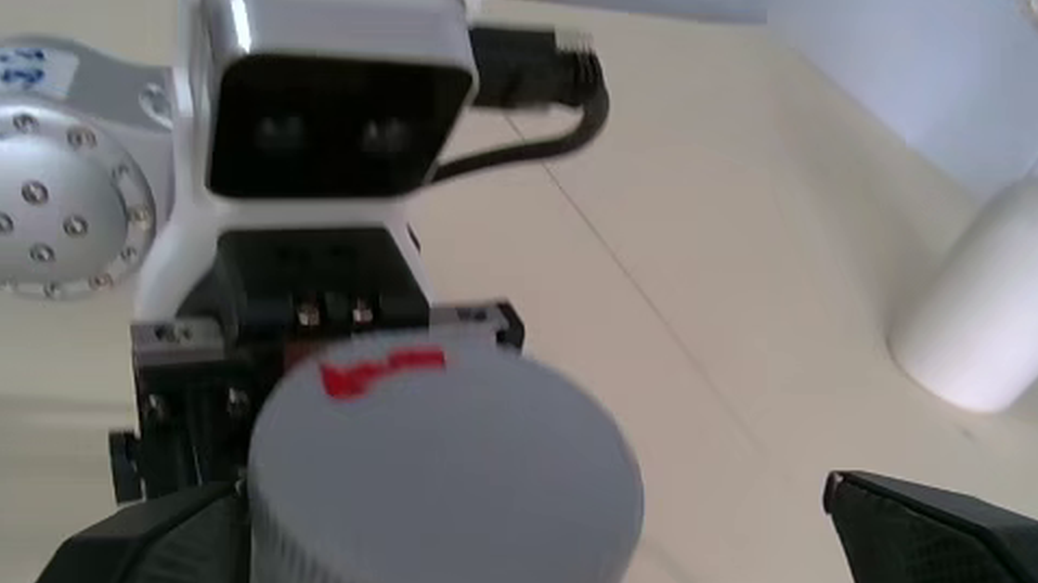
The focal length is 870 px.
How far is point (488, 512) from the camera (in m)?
0.096
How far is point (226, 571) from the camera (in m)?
0.098
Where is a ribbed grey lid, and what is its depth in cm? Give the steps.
Position in the image: (449, 495)
Edges: (254, 433), (630, 559)
Apparent size = sqrt((630 - 254)^2 + (559 - 433)^2) = 397 px
Physical size ≈ 4.5 cm
Depth = focal length * physical size / apparent size = 870 * 4.5 / 397 = 9.9 cm
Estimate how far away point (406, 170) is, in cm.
15.5
